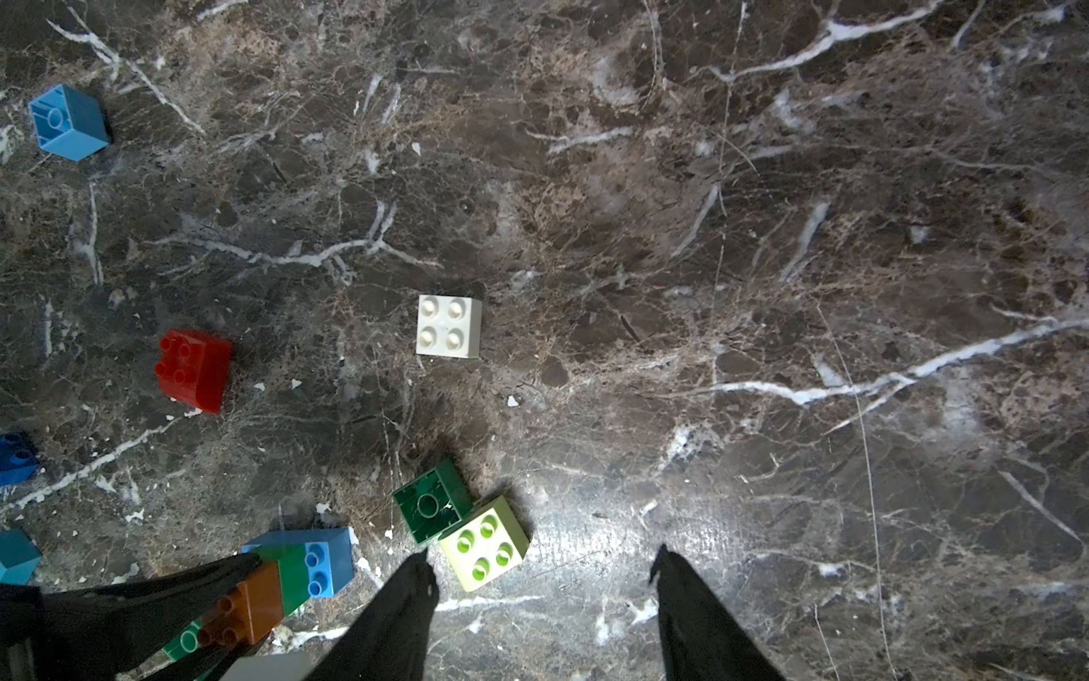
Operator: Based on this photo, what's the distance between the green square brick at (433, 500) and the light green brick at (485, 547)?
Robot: 4.0 centimeters
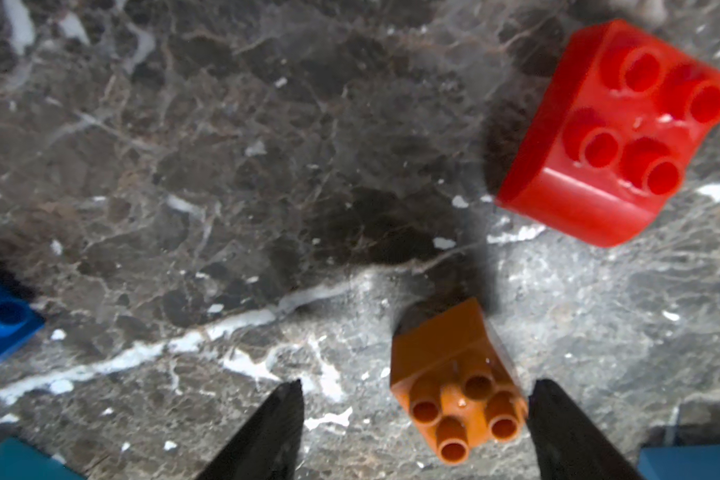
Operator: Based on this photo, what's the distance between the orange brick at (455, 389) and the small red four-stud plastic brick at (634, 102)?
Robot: 8.1 centimeters
